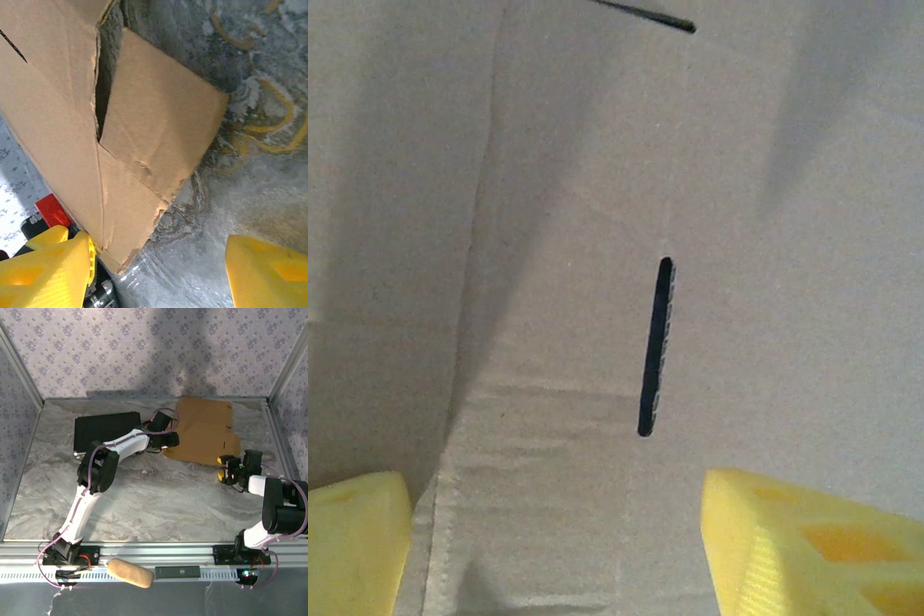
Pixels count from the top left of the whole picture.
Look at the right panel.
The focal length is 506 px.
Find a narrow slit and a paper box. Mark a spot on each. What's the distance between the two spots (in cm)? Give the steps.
Narrow slit: pixel (653, 347), depth ≈ 11.5 cm
Paper box: pixel (550, 258), depth ≈ 10.5 cm
Offset in the image plane ≈ 3.1 cm
Depth offset = 11.5 - 10.5 = 1.0 cm
Straight-line distance = sqrt(offset in the image plane^2 + depth offset^2) = sqrt(3.1^2 + 1.0^2) = 3.3 cm
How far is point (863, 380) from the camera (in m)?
0.145
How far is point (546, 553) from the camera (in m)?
0.105
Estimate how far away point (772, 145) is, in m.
0.130
